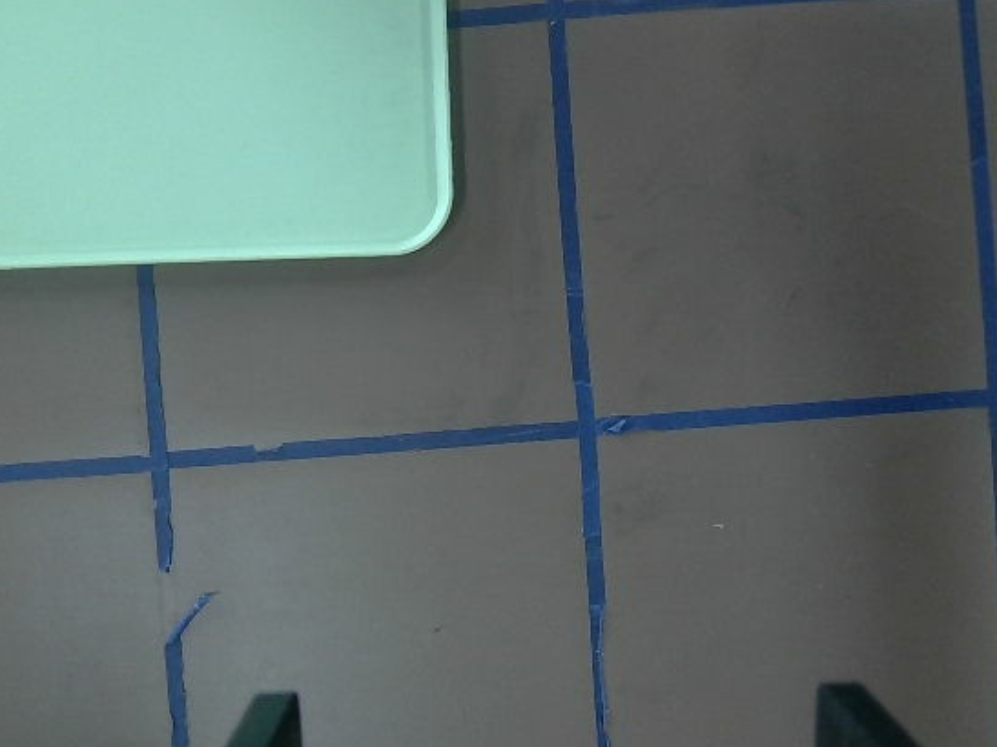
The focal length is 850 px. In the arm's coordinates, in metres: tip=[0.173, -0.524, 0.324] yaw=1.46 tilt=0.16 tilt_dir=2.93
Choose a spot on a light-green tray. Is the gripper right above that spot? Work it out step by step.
Light-green tray: pixel (108, 113)
Going straight down, the gripper lands at: (509, 533)
Offset right in the picture: about -0.222 m
Offset up in the picture: about 0.242 m
Picture right, in the arm's axes = (cos(yaw), sin(yaw)) = (cos(1.46), sin(1.46)) = (0.111, 0.994)
Picture up, in the arm's axes = (-sin(yaw), cos(yaw)) = (-0.994, 0.111)
Move = offset right * picture right + offset up * picture up = -0.222 * (0.111, 0.994) + 0.242 * (-0.994, 0.111) = (-0.265, -0.194) m
New position = tip + move = (0.173, -0.524) + (-0.265, -0.194) = (-0.092, -0.718) m
Distance to move = sqrt((-0.265)^2 + (-0.194)^2) = 0.328 m
Lined up (within 0.02 m)? 0.328 >= 0.02, so no
